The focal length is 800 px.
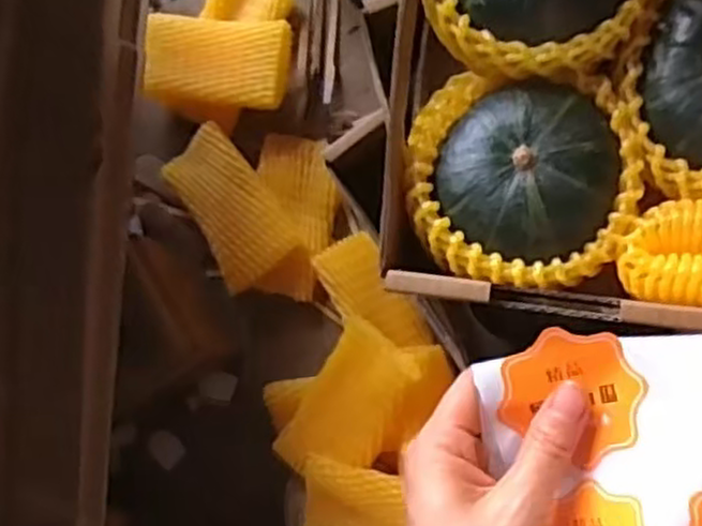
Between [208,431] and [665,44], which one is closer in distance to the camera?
[665,44]

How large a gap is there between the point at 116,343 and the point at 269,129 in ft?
0.718

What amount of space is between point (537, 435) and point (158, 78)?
1.466ft

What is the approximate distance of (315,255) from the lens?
62.2cm

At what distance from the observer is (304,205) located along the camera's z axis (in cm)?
62.7

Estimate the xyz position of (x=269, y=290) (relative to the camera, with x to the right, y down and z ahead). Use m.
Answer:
(-0.061, 0.024, 0.622)

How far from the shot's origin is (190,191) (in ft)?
2.100

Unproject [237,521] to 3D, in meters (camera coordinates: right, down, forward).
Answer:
(-0.091, 0.210, 0.634)

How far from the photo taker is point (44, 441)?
0.489m

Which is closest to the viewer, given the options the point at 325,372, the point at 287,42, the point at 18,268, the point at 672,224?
the point at 672,224

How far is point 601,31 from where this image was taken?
0.364 meters

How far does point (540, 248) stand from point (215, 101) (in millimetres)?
343

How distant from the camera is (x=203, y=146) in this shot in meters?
0.635

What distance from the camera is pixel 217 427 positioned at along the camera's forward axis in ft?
2.101

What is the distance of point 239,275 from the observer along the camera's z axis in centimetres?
61.9

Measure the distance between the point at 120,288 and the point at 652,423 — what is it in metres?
0.354

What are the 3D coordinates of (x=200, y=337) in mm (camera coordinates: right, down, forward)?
(-100, 53, 544)

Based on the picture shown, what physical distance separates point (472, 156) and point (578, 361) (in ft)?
0.364

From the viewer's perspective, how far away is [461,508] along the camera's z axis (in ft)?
0.969

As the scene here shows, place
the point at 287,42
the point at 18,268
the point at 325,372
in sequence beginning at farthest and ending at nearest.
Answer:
the point at 287,42 → the point at 325,372 → the point at 18,268

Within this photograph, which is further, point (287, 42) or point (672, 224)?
point (287, 42)

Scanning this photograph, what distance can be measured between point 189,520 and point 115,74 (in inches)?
13.38

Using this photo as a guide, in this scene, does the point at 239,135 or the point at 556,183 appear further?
the point at 239,135
